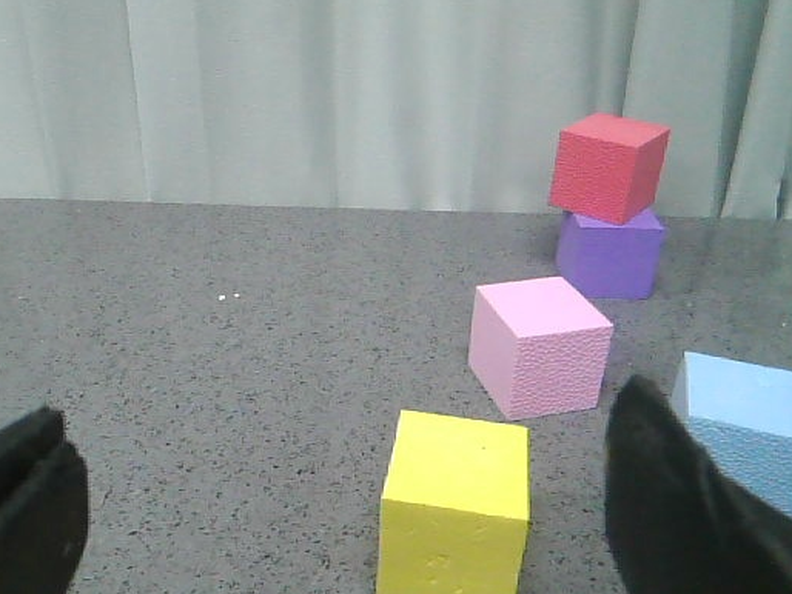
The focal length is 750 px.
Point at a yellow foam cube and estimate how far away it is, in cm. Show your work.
Position in the image: (453, 500)
Endpoints: (381, 502), (527, 526)
Apparent span = √((527 - 381)² + (526 - 502)²) = 148 px
Actual span ≈ 5.9 cm
Depth = focal length · actual span / apparent span = 750 · 5.9 / 148 = 29.9 cm
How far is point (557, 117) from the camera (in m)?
0.690
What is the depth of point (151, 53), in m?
0.671
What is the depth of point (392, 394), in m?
0.474
